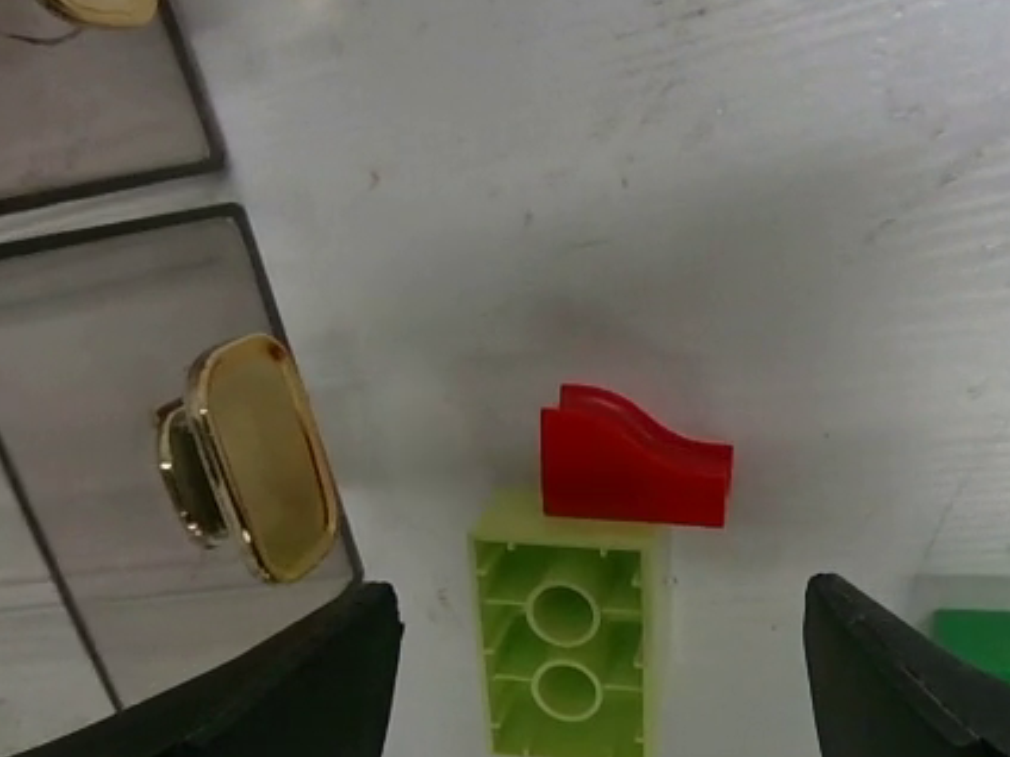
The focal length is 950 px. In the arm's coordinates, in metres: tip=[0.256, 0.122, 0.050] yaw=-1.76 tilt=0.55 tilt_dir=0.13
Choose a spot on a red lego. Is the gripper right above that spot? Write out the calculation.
Red lego: at (611, 463)
Where the gripper would land: (617, 563)
Error right in the image ≈ -0.001 m
Error up in the image ≈ 0.017 m
Image right, in the arm's axes = (cos(yaw), sin(yaw)) = (cos(-1.76), sin(-1.76)) = (-0.188, -0.982)
Image up, in the arm's axes = (-sin(yaw), cos(yaw)) = (0.982, -0.188)
Move = error right × image right + error up × image up = -0.001 × (-0.188, -0.982) + 0.017 × (0.982, -0.188) = (0.017, -0.002) m
Goal = tip + move = (0.256, 0.122) + (0.017, -0.002) = (0.273, 0.120) m
Distance to move = √(0.017² + (-0.002)²) = 0.017 m
Lined up (within 0.02 m)? 0.017 < 0.02, so yes
